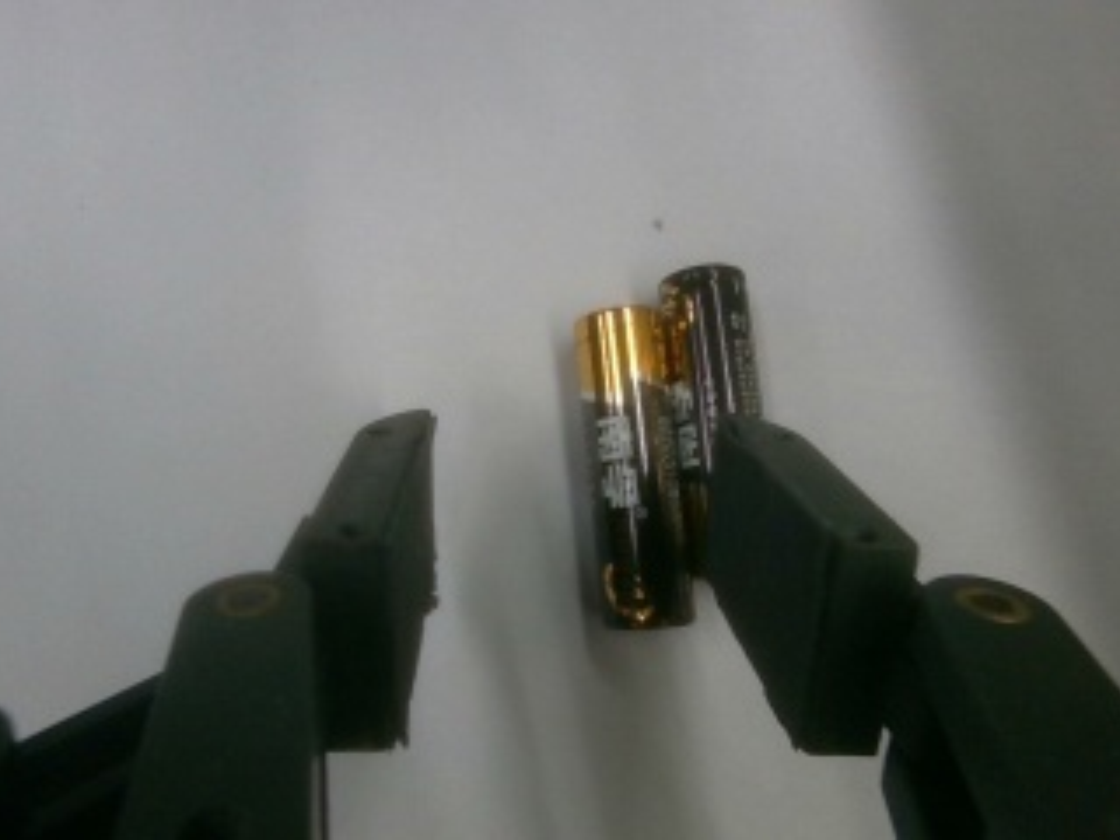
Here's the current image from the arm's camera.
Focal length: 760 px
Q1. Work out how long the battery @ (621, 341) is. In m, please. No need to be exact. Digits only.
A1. 0.05

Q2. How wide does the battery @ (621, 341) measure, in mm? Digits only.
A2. 12

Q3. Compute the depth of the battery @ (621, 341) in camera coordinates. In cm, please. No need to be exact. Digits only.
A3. 11

